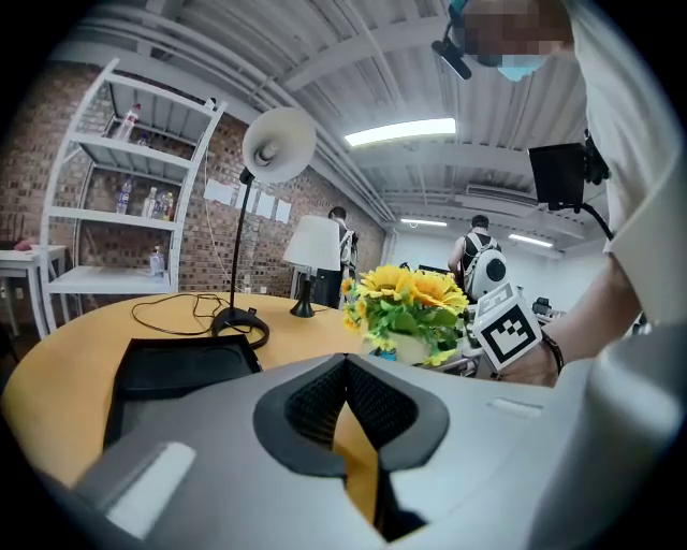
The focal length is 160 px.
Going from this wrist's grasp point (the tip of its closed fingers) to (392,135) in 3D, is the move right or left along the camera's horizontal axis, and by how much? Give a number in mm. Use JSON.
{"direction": "right", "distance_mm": 510}

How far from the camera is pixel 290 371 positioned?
7.7cm

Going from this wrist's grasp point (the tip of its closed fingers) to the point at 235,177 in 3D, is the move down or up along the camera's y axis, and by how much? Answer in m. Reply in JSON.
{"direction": "up", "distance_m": 1.121}

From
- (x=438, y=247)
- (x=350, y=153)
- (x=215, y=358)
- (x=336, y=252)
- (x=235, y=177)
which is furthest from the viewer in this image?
(x=438, y=247)

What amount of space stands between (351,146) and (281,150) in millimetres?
2667

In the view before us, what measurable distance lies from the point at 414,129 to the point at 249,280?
2516 mm

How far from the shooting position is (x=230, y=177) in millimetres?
1403

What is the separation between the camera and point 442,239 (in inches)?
174.56

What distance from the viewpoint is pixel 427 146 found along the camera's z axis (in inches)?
71.53

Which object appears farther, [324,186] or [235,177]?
[324,186]

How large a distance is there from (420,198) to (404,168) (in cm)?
93.2

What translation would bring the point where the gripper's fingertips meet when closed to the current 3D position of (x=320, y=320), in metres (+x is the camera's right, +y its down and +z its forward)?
(-0.091, 0.119, 0.469)

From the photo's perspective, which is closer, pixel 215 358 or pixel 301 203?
pixel 215 358

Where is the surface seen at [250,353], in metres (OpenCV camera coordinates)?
(-0.166, 0.145, 0.251)

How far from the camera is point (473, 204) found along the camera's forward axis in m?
2.52

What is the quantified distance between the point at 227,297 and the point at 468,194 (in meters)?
3.63

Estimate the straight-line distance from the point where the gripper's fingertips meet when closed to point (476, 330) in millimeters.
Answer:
139

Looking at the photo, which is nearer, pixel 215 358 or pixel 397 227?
pixel 215 358

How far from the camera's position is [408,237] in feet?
16.26

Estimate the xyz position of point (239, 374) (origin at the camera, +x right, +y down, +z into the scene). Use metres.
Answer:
(-0.166, 0.162, 0.210)

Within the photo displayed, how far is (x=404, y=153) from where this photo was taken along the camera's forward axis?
2.01 meters

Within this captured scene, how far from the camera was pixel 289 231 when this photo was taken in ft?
7.48

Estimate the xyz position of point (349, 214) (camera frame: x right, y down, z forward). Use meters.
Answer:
(0.145, -1.336, 3.502)

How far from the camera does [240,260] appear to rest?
5.772ft

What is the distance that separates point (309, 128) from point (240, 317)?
0.48 metres

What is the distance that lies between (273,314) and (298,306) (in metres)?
0.10

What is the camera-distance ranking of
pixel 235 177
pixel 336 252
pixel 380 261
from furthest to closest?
pixel 380 261 > pixel 235 177 > pixel 336 252
